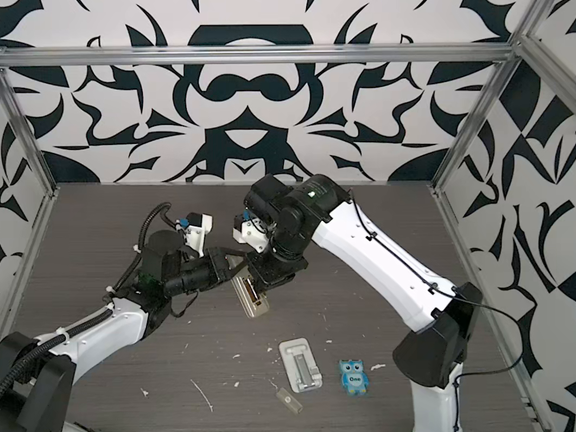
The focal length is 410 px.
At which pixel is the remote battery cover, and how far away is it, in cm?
(284, 395), 84.4 cm
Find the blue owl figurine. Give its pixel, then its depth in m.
(354, 378), 0.851 m
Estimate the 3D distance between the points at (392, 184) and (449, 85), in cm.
31.9
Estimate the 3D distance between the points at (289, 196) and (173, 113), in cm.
63.8
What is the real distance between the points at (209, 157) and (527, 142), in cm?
77.7
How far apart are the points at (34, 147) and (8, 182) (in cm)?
13.5
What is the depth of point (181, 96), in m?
1.068
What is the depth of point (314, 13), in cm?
89.2
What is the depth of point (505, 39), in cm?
94.3
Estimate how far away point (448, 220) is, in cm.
120.2
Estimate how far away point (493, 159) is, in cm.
103.2
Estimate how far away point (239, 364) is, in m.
0.890
